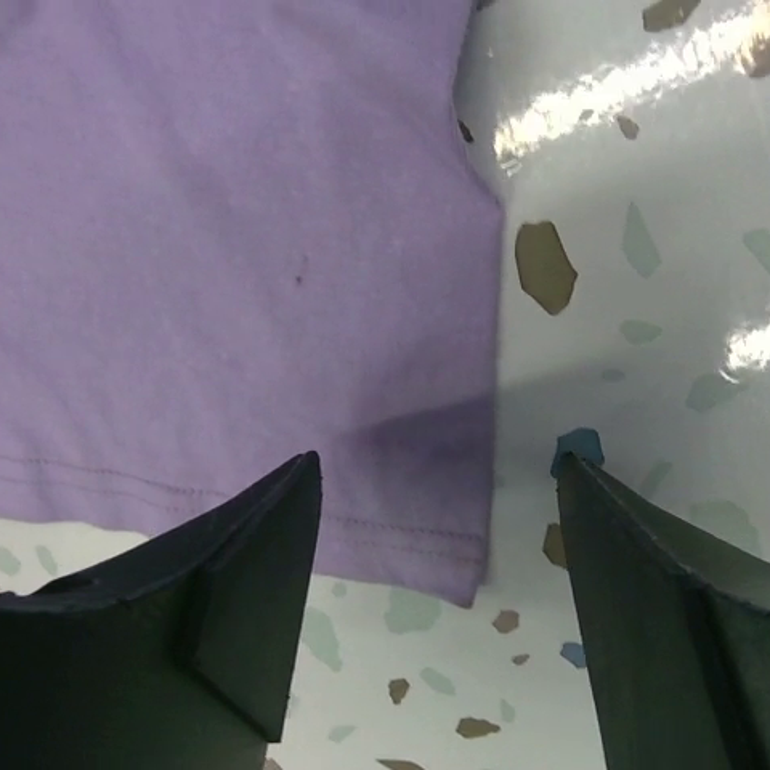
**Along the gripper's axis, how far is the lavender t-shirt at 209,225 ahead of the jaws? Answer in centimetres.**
about 5.0 cm

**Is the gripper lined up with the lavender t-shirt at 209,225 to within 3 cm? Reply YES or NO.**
NO

